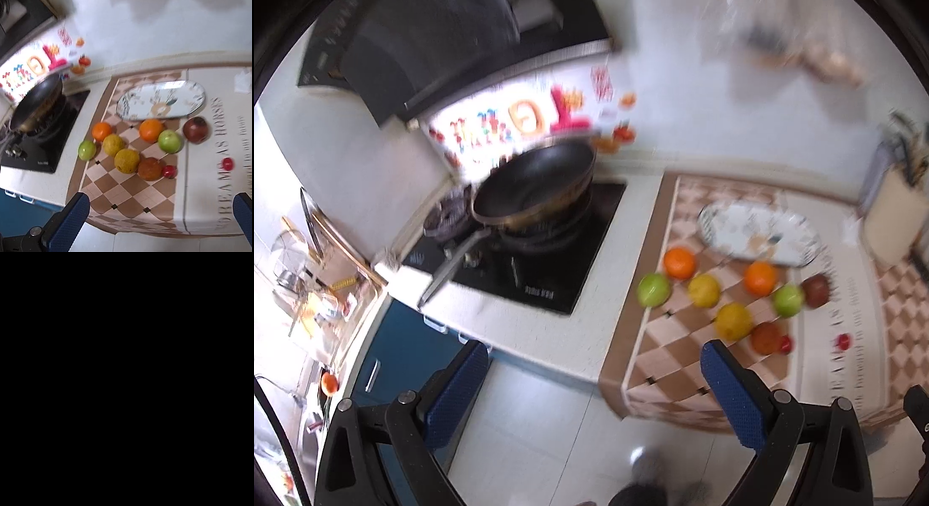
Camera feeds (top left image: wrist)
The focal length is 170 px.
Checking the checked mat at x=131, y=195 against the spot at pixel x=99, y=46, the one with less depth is the checked mat at x=131, y=195.
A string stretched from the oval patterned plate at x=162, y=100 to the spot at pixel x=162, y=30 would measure 27.1 cm.
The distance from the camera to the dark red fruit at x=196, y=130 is 37.4 cm.
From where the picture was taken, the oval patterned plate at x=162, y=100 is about 54.3 cm away.
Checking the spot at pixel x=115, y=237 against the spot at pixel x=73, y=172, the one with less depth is the spot at pixel x=73, y=172.
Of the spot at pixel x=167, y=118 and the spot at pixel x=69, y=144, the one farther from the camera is the spot at pixel x=69, y=144.
